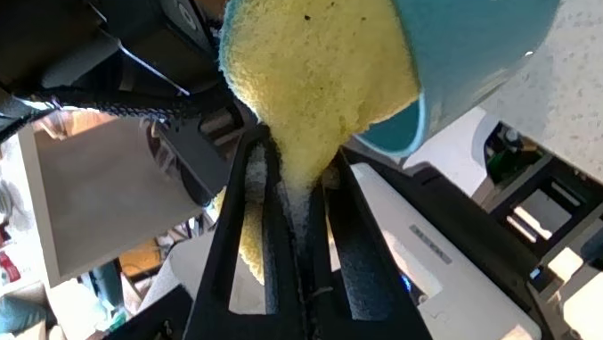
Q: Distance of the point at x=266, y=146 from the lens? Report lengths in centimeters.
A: Looks like 12.2 centimetres.
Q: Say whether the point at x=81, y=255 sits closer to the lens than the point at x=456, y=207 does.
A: no
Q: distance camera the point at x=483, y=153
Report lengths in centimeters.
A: It's 113.1 centimetres away.
